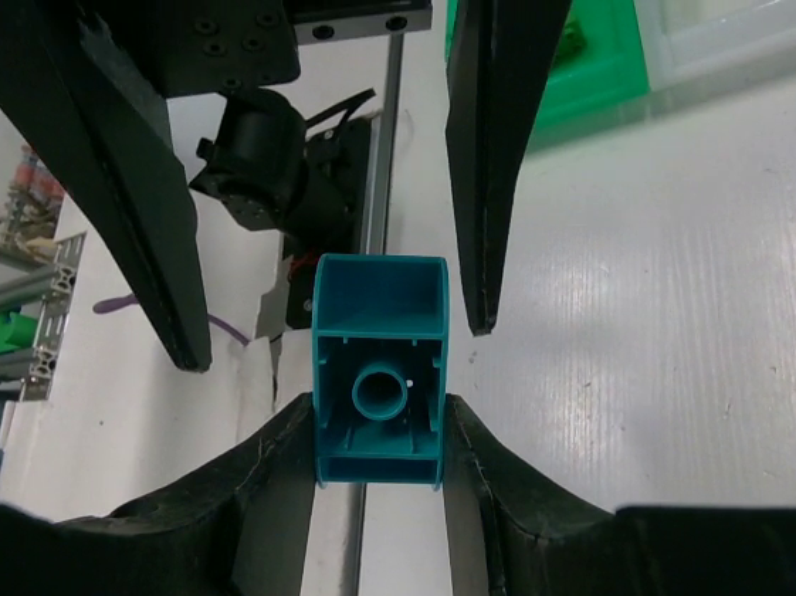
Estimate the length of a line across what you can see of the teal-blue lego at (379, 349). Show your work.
True size ≈ 5.7 cm
Opposite edges: (376, 481), (382, 256)
Size in pixels = √((382 − 376)² + (481 − 256)²) = 225 px
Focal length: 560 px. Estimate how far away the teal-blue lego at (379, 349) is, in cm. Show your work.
Depth = focal length × true size ÷ size in pixels = 560 × 5.7 ÷ 225 = 14.2 cm
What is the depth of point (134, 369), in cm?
63.5
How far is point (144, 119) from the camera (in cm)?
12.8
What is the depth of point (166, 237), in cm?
13.0
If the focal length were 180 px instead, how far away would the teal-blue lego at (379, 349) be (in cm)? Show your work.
Depth = focal length × true size ÷ size in pixels = 180 × 5.7 ÷ 225 = 4.6 cm
